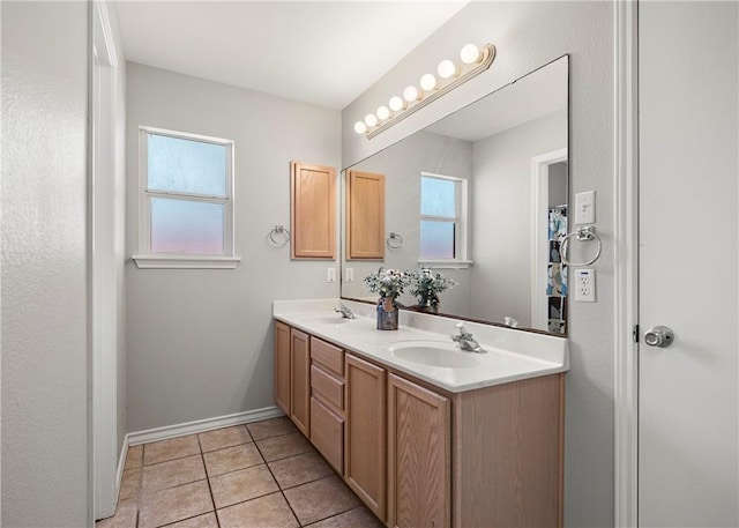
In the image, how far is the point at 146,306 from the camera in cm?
246

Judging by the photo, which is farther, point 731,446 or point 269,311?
point 269,311

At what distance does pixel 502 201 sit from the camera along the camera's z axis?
174 cm

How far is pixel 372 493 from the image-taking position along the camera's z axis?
1.58 metres

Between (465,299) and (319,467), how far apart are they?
1288 millimetres

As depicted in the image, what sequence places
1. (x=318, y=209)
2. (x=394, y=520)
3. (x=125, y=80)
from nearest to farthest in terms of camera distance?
1. (x=394, y=520)
2. (x=125, y=80)
3. (x=318, y=209)

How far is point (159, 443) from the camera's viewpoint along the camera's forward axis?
2480mm

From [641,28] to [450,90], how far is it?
868 mm

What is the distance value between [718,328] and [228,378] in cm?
268

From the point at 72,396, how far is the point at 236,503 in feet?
4.00

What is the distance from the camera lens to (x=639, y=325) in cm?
125

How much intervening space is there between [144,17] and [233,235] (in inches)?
52.0

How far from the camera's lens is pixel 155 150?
8.34 feet

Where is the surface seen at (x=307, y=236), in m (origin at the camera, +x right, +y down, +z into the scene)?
(-0.48, -0.22, 2.96)

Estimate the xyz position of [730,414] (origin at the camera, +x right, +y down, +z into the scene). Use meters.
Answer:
(1.02, 0.42, 1.07)

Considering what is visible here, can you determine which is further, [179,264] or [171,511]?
[179,264]

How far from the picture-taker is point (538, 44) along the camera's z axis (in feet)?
5.08

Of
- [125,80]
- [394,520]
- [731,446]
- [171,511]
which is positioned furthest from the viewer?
[125,80]

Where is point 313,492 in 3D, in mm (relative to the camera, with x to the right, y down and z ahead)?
(-286, 1170, 1938)

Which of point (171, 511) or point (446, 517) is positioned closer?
point (446, 517)

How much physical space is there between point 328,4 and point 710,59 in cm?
159

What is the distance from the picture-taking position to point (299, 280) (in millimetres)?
2957

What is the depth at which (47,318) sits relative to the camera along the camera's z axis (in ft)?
2.63
